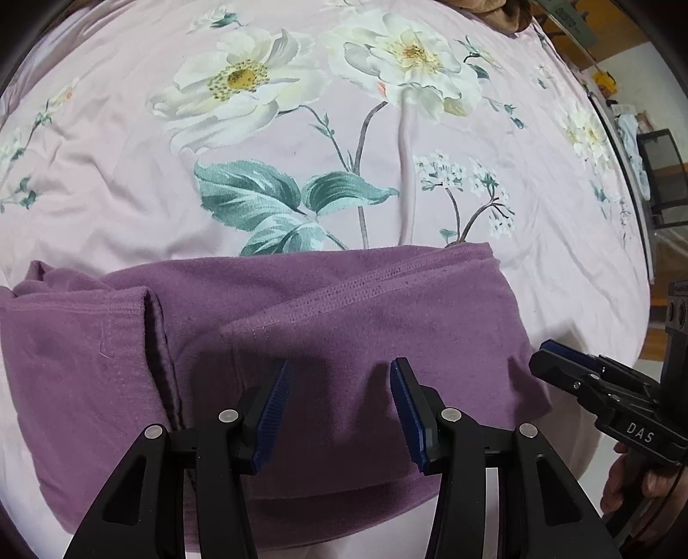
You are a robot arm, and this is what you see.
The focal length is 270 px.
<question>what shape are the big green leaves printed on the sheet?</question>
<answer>oval with pointed tips</answer>
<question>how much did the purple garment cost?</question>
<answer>i can't tell its price from the photo.</answer>
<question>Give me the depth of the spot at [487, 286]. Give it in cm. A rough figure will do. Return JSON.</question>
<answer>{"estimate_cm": 17}</answer>
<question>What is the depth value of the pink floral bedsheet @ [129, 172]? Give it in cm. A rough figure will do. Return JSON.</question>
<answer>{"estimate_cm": 13}</answer>
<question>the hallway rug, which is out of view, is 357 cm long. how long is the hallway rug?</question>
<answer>the hallway rug is 357 cm long.</answer>
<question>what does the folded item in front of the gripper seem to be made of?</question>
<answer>it seems to be made of soft fabric.</answer>
